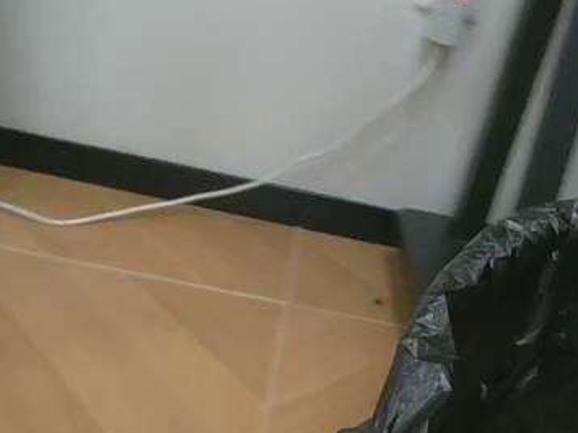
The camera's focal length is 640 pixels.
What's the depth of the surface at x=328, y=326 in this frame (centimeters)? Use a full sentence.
Measured from the camera, the surface at x=328, y=326 is 77.7 centimeters away.

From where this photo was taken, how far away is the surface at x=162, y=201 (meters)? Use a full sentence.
The camera is separated from the surface at x=162, y=201 by 0.995 meters.

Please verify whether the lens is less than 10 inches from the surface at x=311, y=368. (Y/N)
N.

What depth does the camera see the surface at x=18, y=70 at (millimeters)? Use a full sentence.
The camera sees the surface at x=18, y=70 at a depth of 964 millimeters.

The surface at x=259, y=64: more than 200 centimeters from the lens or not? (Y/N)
N.

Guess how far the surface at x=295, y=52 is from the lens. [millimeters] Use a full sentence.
From where the picture was taken, the surface at x=295, y=52 is about 918 millimeters away.

